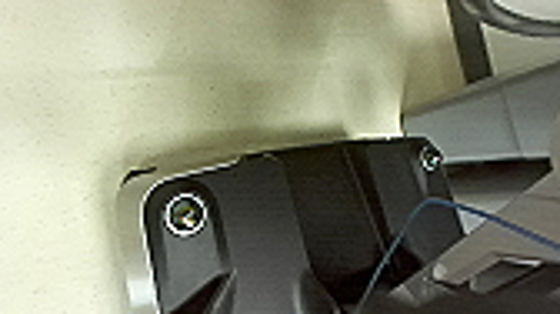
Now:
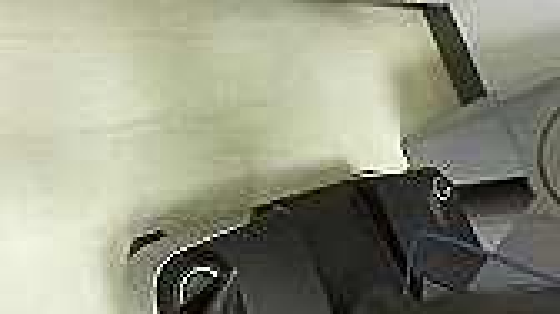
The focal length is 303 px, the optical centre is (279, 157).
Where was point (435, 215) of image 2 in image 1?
[418, 182]
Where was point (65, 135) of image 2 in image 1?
[65, 65]
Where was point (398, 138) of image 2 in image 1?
[397, 110]
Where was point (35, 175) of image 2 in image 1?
[34, 101]
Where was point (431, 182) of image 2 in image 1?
[419, 150]
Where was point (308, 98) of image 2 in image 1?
[312, 59]
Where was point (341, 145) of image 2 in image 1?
[340, 110]
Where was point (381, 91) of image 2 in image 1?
[387, 62]
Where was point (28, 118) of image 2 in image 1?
[29, 44]
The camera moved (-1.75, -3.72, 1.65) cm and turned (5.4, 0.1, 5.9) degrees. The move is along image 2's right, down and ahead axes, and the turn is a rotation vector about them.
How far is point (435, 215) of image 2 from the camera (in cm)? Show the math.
Same point in image 1: (418, 182)
Lens distortion: small
Corrected for the turn = (418, 182) rotated by (-5.4, -0.1, -5.9) degrees = (422, 196)
Shift in y = 196 − 215 = -19 px
Pixels from centre = 196 − 157 = 39 px
Depth = (focal length × move down − pixels from centre × move ahead) ÷ shift = (303 × (-3.72) − 39 × 1.65) ÷ (-19) = (-1127.16 − 64.35) ÷ (-19) = -1191.51 ÷ (-19) = 62.7 cm
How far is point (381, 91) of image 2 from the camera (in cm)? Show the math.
Same point in image 1: (387, 62)
Lens distortion: small
Corrected for the turn = (387, 62) rotated by (-5.4, -0.1, -5.9) degrees = (375, 82)
Shift in y = 82 − 91 = -9 px, too small to triangulate
Depth ≈ 114.6 cm
